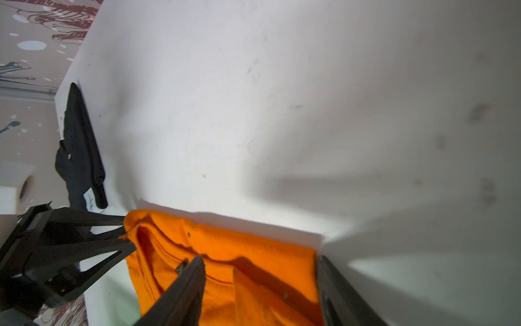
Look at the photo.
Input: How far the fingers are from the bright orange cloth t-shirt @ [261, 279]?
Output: 2.0 centimeters.
